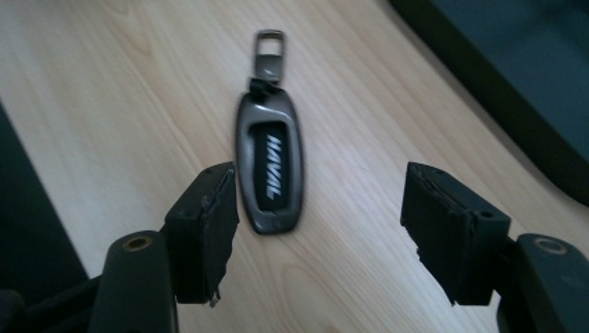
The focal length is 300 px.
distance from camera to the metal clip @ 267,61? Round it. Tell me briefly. The camera is 8 in from the metal clip @ 267,61.
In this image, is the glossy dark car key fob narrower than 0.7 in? no
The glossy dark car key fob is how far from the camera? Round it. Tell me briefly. 7 in from the camera.
